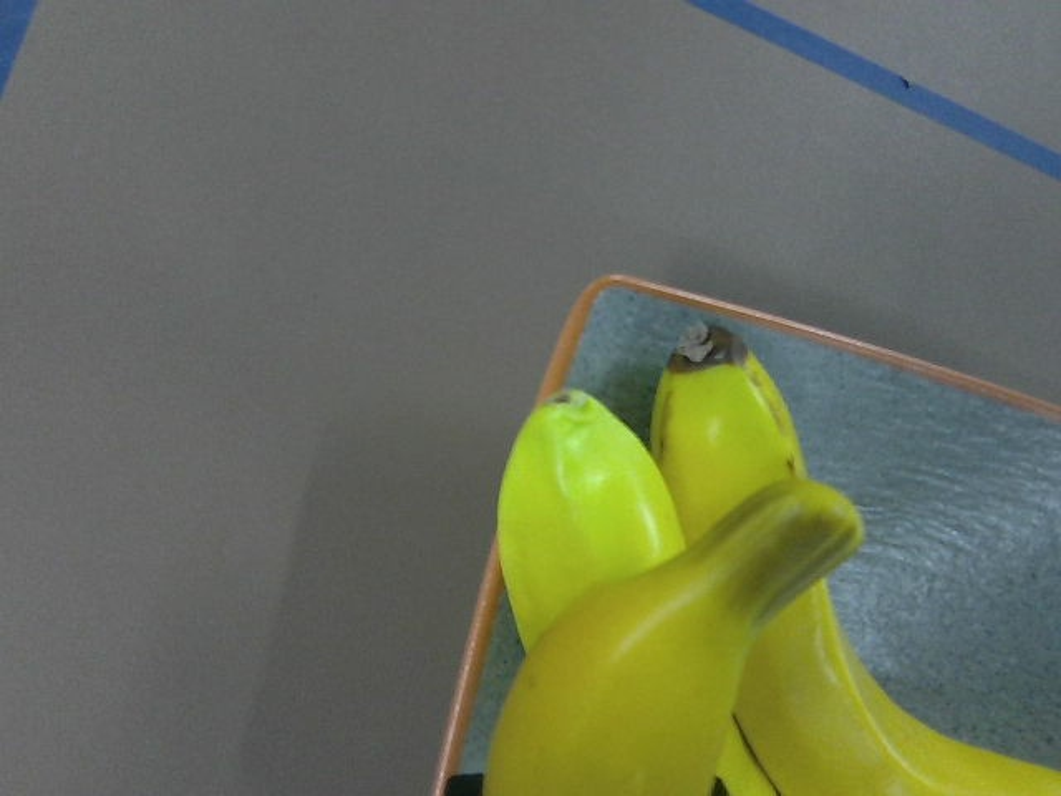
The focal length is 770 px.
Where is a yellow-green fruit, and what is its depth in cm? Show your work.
Pixel: (587, 518)
Edges: (499, 548), (649, 453)
Apparent size = √((649 - 499)² + (548 - 453)²) = 178 px
Real size ≈ 3.7 cm
Distance from the camera = focal length · real size / apparent size = 770 · 3.7 / 178 = 16.0 cm
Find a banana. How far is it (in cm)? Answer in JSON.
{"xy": [617, 708], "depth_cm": 12.1}
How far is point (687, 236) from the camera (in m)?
0.256
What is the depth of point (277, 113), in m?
0.225
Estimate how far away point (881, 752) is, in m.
0.156
